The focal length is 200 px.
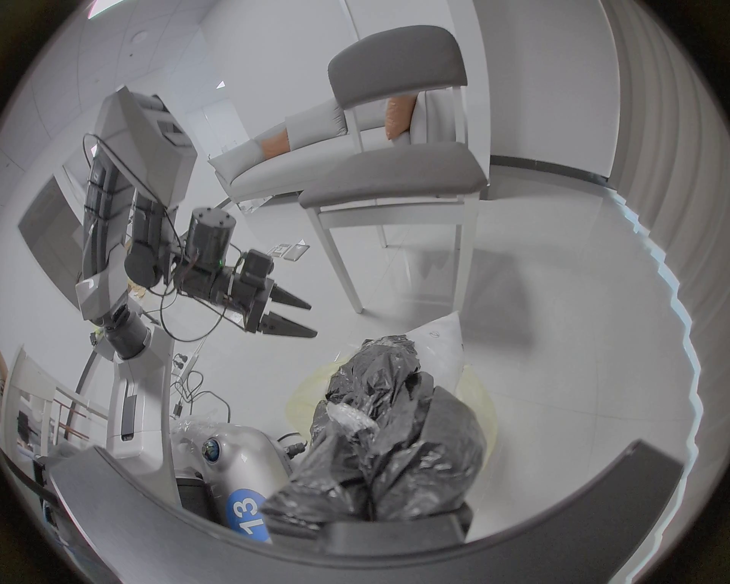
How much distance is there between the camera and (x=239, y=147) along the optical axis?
1.751 metres

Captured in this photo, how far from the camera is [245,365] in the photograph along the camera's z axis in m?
0.685

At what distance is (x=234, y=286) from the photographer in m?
0.221

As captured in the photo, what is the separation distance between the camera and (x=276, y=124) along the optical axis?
1762 millimetres

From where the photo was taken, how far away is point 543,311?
505mm

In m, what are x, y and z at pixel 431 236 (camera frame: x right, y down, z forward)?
(0.315, -0.265, 0.881)

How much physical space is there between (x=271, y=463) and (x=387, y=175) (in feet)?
1.841

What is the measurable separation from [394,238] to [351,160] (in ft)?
1.594

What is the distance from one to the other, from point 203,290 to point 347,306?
1.828ft

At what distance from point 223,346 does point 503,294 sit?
3.833 ft

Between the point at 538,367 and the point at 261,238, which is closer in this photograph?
the point at 538,367

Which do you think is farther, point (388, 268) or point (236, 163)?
point (236, 163)

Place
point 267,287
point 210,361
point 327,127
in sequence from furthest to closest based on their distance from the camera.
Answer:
point 327,127
point 210,361
point 267,287

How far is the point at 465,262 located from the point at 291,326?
0.366m

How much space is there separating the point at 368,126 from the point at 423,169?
1459mm

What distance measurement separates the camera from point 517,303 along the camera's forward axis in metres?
0.553

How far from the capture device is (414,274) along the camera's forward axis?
756 mm

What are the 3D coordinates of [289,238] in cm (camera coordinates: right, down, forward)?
(-49.9, -35.6, 123.9)

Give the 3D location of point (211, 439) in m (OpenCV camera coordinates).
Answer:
(-0.295, 0.282, 0.263)

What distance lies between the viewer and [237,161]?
1.758 meters

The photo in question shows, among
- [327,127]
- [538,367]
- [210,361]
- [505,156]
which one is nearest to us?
[538,367]

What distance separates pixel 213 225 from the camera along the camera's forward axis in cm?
17.1
